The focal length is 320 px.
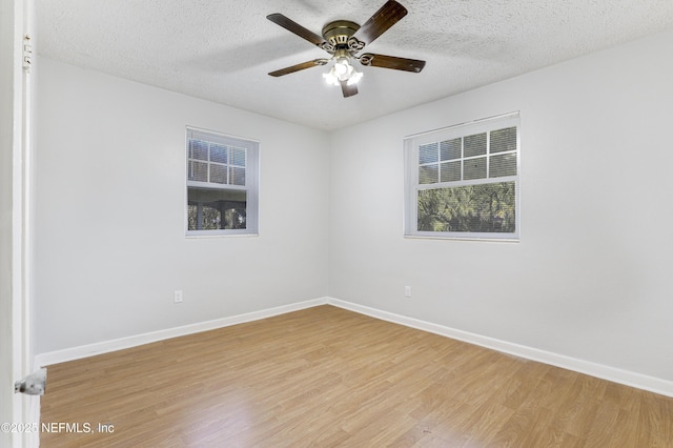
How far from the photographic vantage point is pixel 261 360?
2.78m

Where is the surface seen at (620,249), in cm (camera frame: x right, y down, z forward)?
(214, 19, 242)

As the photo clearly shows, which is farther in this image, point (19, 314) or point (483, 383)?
point (483, 383)

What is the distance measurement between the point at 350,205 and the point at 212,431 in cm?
314

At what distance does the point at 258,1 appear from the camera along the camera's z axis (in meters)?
1.97

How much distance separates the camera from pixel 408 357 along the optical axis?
2873 mm

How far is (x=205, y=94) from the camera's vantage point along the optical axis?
3.38m

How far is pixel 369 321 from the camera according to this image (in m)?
3.93

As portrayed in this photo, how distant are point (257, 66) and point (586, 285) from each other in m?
3.27

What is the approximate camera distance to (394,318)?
3889 mm

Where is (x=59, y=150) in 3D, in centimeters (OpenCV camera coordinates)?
(-233, -61, 270)

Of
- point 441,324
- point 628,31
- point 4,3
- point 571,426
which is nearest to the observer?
point 4,3

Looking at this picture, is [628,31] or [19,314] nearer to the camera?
[19,314]

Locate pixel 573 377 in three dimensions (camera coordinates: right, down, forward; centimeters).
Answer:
(184, 119, 249)

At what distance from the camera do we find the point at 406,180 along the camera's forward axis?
12.6 ft

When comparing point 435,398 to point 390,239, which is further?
point 390,239

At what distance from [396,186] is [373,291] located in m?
1.38

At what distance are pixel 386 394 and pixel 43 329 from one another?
2.79m

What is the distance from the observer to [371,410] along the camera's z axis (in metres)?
2.04

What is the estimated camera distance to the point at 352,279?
4.44 metres

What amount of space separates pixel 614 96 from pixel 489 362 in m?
2.33

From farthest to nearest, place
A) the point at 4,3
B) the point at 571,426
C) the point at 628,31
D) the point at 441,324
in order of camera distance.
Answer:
1. the point at 441,324
2. the point at 628,31
3. the point at 571,426
4. the point at 4,3

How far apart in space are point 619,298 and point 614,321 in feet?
0.60
